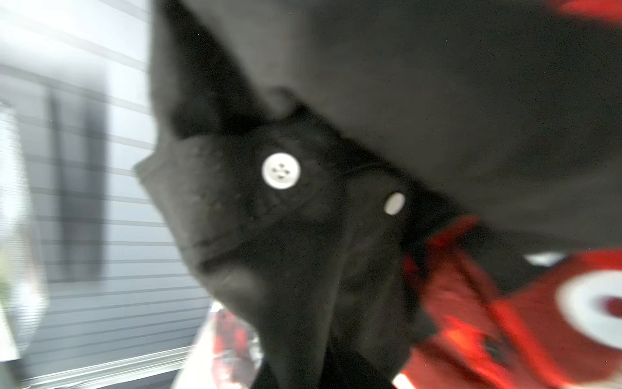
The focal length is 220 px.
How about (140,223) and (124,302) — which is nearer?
(140,223)

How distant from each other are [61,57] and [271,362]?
401mm

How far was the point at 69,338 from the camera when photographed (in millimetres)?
551

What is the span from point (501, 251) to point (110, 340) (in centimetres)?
88.4

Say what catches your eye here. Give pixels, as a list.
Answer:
- black shirt (303,219)

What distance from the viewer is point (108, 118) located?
0.317m

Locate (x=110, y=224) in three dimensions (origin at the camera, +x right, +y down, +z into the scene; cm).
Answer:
(-36.2, 6.0, 41.3)

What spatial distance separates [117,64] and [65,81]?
0.065 metres

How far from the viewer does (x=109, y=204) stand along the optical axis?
0.390 m

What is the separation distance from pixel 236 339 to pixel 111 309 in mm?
443

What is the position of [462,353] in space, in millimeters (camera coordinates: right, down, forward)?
(94, 89, 127)

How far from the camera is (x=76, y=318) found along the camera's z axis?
1.703 feet

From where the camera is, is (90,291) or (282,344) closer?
(282,344)

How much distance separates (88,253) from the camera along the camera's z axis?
1.413 ft

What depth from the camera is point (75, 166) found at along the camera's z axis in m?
0.338

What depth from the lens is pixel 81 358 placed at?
0.612 meters

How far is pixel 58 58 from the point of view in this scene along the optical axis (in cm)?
26.5

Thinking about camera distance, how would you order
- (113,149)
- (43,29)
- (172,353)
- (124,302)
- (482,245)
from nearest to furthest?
1. (482,245)
2. (43,29)
3. (113,149)
4. (124,302)
5. (172,353)
